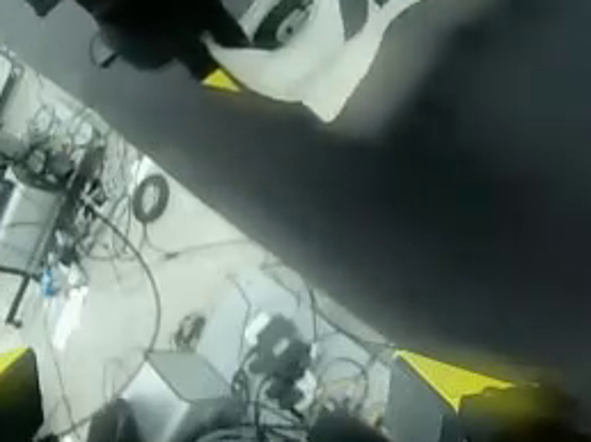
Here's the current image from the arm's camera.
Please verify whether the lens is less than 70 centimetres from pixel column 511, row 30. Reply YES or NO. YES
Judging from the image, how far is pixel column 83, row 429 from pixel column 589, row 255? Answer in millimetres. 2017 millimetres
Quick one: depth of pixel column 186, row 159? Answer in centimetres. 60.9 centimetres
